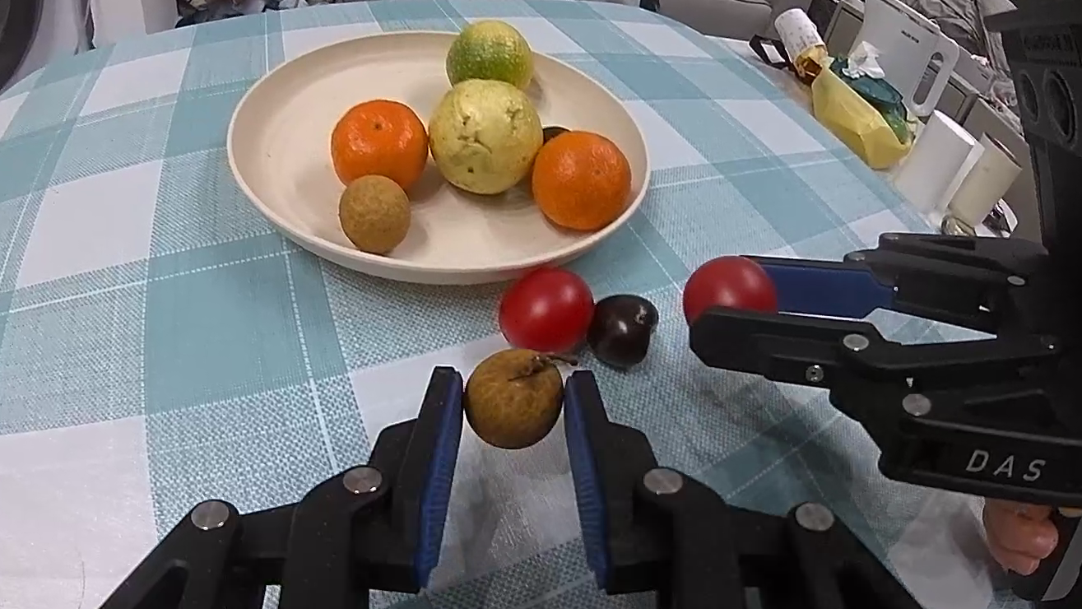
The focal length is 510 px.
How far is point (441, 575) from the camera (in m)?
0.117
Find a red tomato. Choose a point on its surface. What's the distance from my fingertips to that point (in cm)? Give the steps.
Where the fingertips would meet: pixel (511, 383), depth ≈ 13.1 cm
Red tomato: pixel (547, 310), depth ≈ 15.9 cm
Forward = object depth - fingertip depth = 15.9 - 13.1 = 2.8 cm
Right of the fingertips ≈ 1.1 cm
Down from the fingertips ≈ -1.6 cm
Straight-line distance = √(forward² + right² + down²) = √(2.8² + 1.1² + (-1.6)²) = 3.4 cm
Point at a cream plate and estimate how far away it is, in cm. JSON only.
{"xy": [465, 236], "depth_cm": 20.6}
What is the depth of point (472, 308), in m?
0.186
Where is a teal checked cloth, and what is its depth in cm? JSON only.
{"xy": [104, 347], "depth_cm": 13.9}
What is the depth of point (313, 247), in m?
0.159
